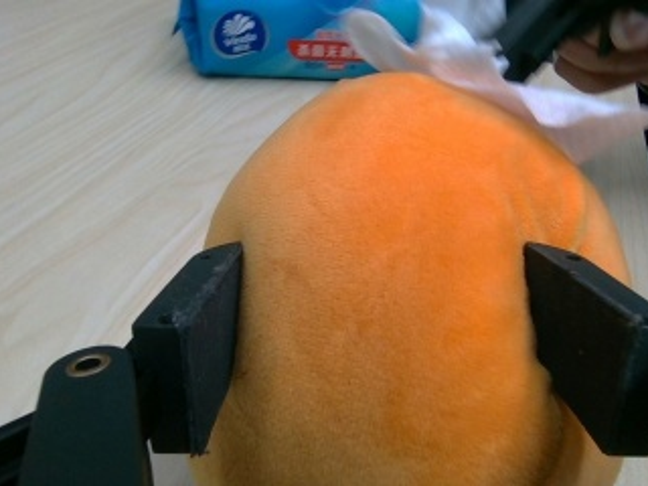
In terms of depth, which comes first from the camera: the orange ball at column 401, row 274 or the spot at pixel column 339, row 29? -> The orange ball at column 401, row 274.
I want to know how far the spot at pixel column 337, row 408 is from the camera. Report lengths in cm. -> 7.7 centimetres.
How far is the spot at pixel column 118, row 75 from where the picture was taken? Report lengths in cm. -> 30.4 centimetres.
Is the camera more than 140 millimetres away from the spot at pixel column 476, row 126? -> No.
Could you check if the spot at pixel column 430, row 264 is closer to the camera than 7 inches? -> Yes.
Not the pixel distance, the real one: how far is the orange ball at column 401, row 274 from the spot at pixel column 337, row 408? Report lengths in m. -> 0.027 metres.
